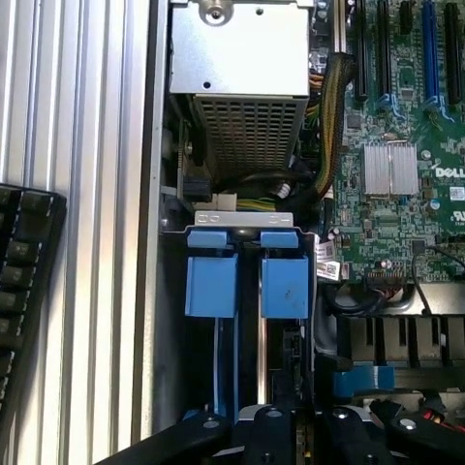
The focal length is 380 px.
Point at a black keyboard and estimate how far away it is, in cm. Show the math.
Position in the image: (10, 225)
Edges: (12, 186), (12, 420)
Apparent size = 420 - 186 = 234 px
Physical size ≈ 18.2 cm
Depth = focal length · physical size / apparent size = 380 · 18.2 / 234 = 29.6 cm
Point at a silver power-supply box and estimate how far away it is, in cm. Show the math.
Position in the image: (240, 52)
Edges: (169, 86), (307, 89)
Apparent size = √((307 - 169)² + (89 - 86)²) = 138 px
Physical size ≈ 6.1 cm
Depth = focal length · physical size / apparent size = 380 · 6.1 / 138 = 16.8 cm
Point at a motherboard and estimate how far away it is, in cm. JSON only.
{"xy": [445, 170], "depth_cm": 31.9}
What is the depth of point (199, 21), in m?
0.171
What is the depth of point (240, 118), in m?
0.192
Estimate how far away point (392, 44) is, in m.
0.330
